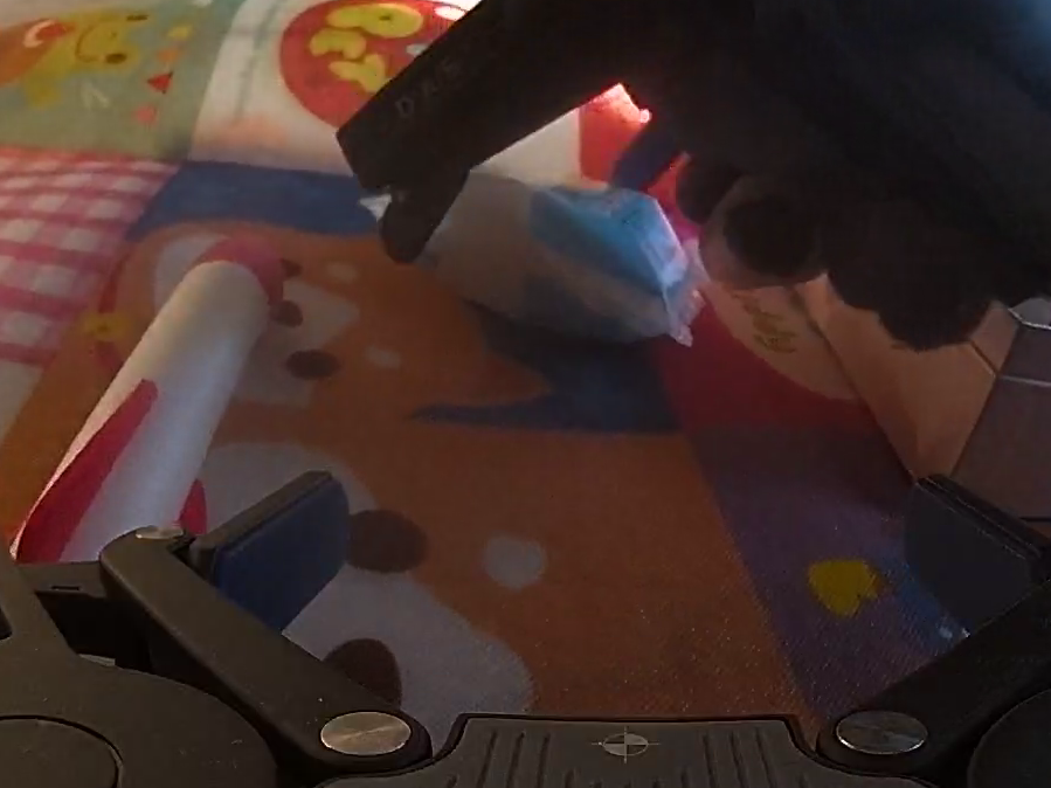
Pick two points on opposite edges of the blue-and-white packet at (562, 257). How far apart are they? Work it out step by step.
Actual size ≈ 5.0 cm
Edge pixels: (547, 329), (577, 186)
Size in pixels = √((577 − 547)² + (329 − 186)²) = 146 px
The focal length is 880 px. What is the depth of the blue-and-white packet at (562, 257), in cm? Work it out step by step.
Depth = focal length × actual size / size in pixels = 880 × 5.0 / 146 = 30.1 cm
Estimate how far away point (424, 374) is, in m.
0.263
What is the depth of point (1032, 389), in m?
0.228
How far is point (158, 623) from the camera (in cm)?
7.3
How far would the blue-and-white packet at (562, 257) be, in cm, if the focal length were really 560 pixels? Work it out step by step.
Depth = focal length × actual size / size in pixels = 560 × 5.0 / 146 = 19.2 cm
